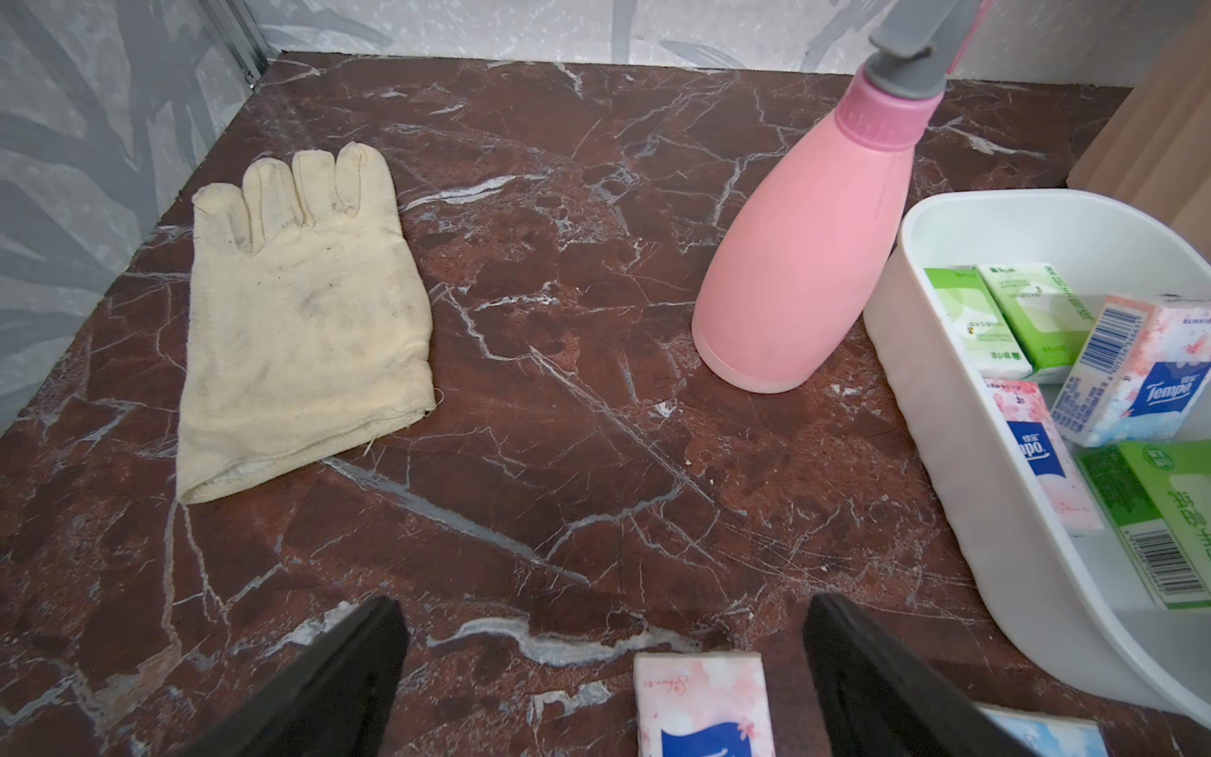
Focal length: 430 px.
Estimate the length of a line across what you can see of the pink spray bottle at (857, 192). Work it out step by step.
Actual size ≈ 5.2 cm
Endpoints: (787, 153), (900, 217)
Size in pixels = √((900 − 787)² + (217 − 153)²) = 130 px
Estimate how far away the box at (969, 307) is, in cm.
24.4
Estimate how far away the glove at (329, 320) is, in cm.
26.0
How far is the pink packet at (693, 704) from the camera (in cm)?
16.5
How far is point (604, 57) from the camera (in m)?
0.46
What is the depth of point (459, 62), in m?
0.43
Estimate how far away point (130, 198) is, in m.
0.36
